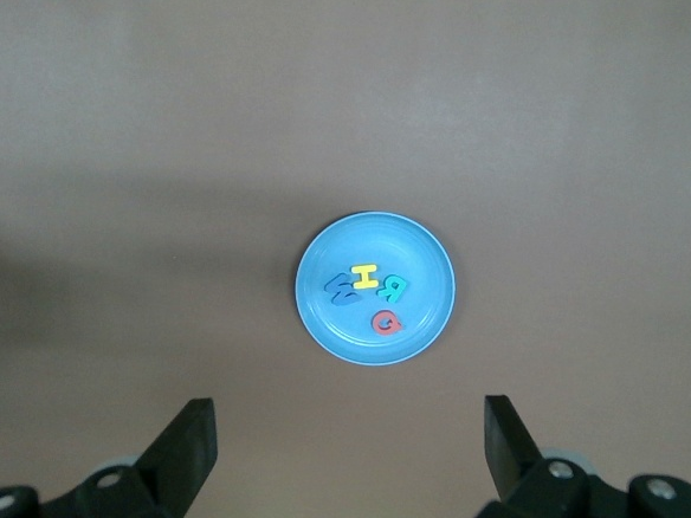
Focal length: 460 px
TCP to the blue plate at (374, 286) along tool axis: 409 millimetres
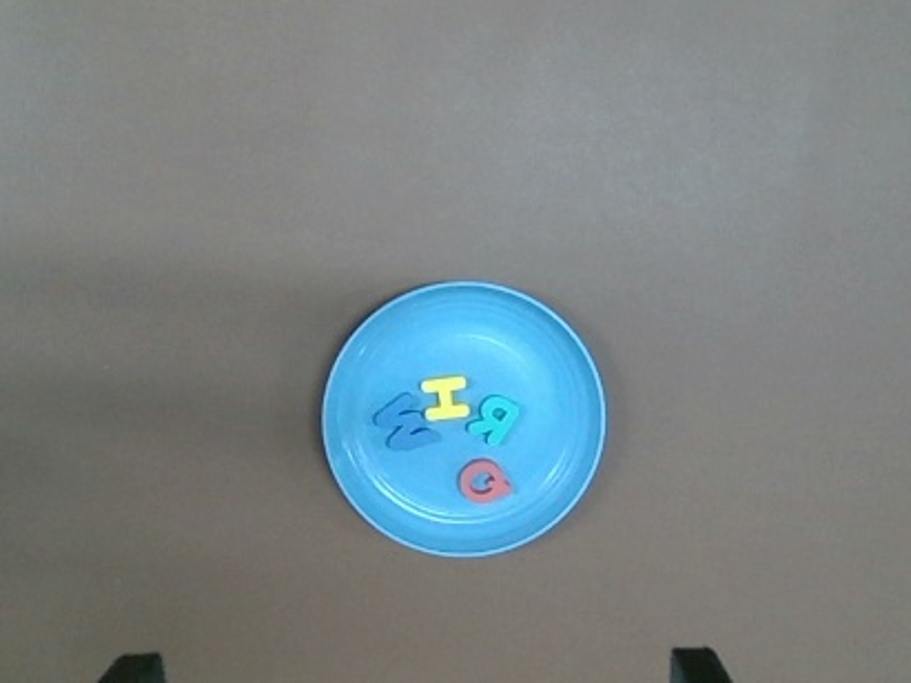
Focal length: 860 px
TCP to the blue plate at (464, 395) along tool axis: 446 millimetres
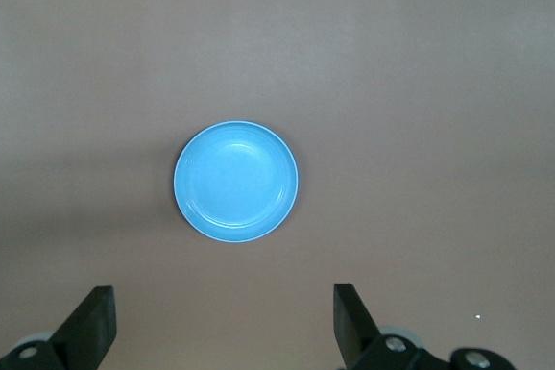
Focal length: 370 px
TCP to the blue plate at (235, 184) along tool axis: 440 millimetres
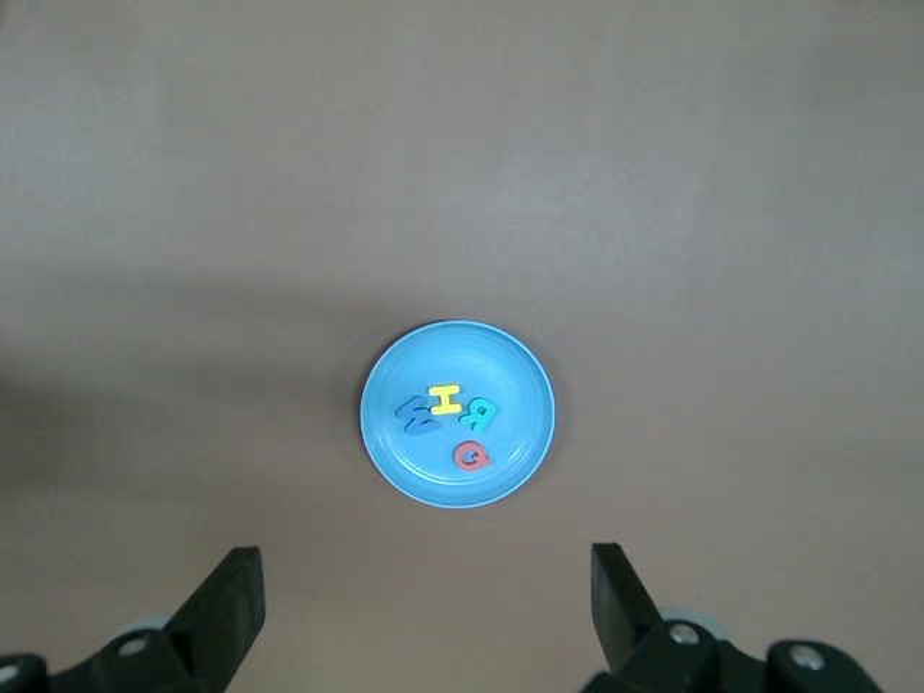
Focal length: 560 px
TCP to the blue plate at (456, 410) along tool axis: 409 millimetres
